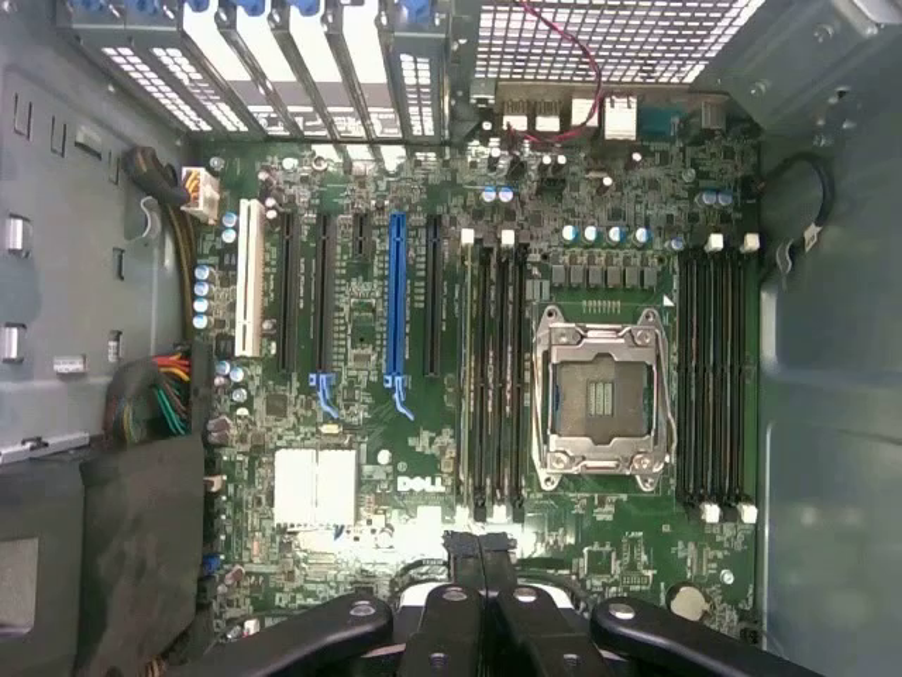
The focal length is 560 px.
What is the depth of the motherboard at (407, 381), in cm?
31.9
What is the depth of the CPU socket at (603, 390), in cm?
31.8
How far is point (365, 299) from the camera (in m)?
0.32
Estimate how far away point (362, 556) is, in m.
0.32
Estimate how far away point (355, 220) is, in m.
0.32
